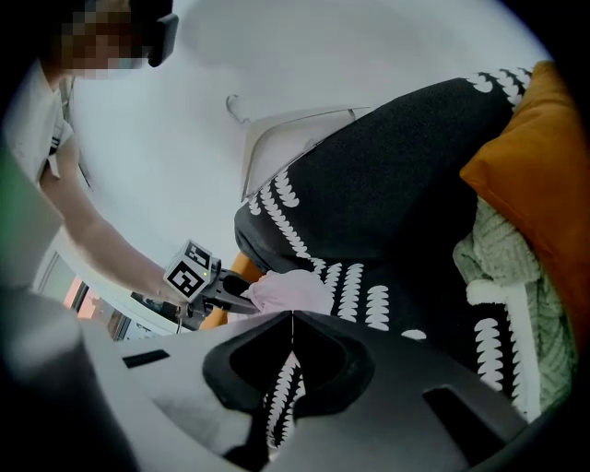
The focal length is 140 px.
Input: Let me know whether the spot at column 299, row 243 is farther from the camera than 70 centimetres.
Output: no
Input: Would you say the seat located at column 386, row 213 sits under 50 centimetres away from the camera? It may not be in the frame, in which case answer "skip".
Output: yes
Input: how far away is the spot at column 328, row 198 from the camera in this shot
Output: 27.9 centimetres
